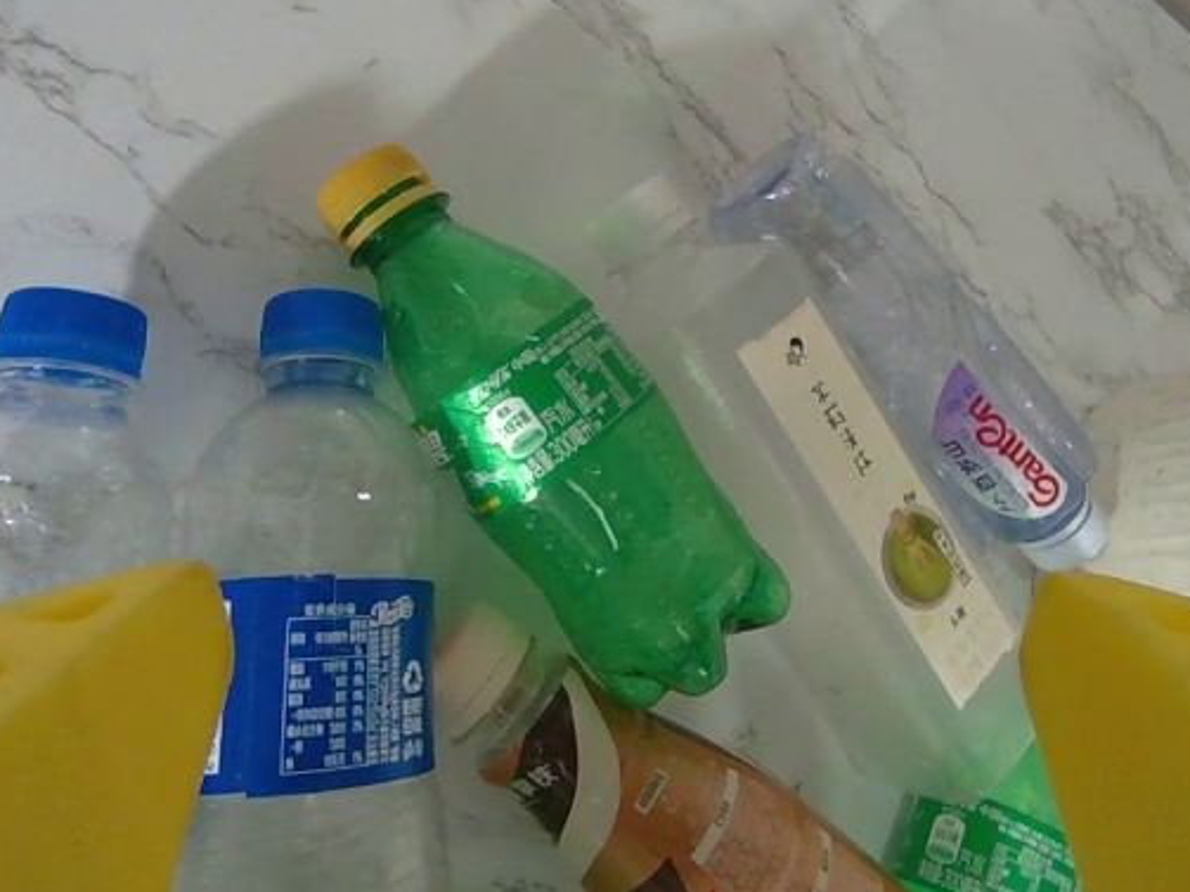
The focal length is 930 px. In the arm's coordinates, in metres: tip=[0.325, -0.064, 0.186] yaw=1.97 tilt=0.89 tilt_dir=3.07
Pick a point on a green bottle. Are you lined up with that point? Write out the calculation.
Green bottle: pixel (561, 462)
Spot straight below the gripper: (355, 585)
Error right in the picture ≈ 0.047 m
Error up in the picture ≈ 0.028 m
Picture right, in the arm's axes = (cos(yaw), sin(yaw)) = (cos(1.97), sin(1.97)) = (-0.389, 0.921)
Picture up, in the arm's axes = (-sin(yaw), cos(yaw)) = (-0.921, -0.389)
Move = error right × picture right + error up × picture up = 0.047 × (-0.389, 0.921) + 0.028 × (-0.921, -0.389) = (-0.044, 0.032) m
New position = tip + move = (0.325, -0.064) + (-0.044, 0.032) = (0.281, -0.032) m
Length of the move = √((-0.044)² + 0.032²) = 0.054 m
Lined up (within 0.02 m)? 0.054 ≥ 0.02, so no
